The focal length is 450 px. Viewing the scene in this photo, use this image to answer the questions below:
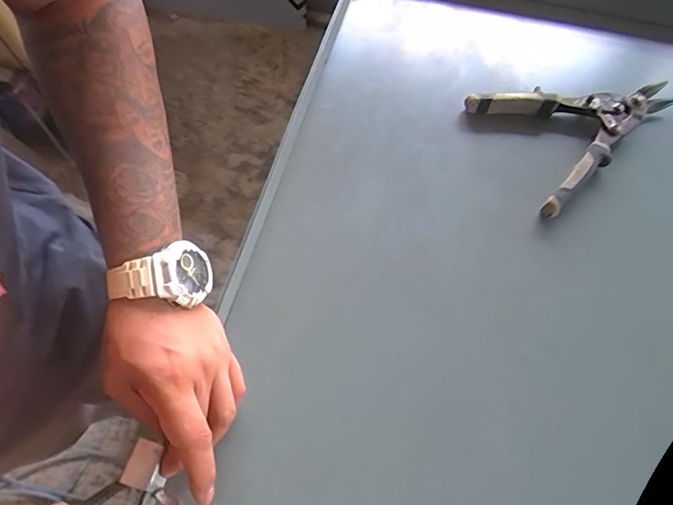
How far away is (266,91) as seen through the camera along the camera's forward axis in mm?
1621

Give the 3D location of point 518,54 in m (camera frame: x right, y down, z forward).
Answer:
(0.272, -0.296, 0.663)

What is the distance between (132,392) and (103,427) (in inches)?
39.27

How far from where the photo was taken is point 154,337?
31.5 cm

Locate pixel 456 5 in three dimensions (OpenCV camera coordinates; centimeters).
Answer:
(15.7, -32.3, 57.9)

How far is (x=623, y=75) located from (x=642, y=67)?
26 mm

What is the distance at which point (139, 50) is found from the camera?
12.93 inches

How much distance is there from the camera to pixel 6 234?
0.306m

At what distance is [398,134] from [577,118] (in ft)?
0.644

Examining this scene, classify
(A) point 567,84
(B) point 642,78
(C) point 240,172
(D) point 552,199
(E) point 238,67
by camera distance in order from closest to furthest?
1. (D) point 552,199
2. (B) point 642,78
3. (A) point 567,84
4. (C) point 240,172
5. (E) point 238,67

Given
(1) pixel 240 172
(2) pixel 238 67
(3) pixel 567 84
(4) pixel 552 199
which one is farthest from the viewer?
(2) pixel 238 67

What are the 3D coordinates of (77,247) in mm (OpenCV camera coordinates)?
(-261, -5, 451)

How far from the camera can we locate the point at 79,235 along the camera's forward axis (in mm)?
457

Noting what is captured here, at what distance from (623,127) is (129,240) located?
49.0 cm

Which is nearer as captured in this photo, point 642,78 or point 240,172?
point 642,78

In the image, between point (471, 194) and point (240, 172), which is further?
point (240, 172)

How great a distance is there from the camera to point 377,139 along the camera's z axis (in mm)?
484

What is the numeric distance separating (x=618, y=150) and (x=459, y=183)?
175 millimetres

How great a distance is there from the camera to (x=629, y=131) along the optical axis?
0.471m

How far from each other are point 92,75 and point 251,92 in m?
1.368

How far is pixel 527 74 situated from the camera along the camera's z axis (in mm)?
701

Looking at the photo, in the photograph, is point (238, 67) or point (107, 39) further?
point (238, 67)

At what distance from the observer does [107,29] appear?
1.031 feet
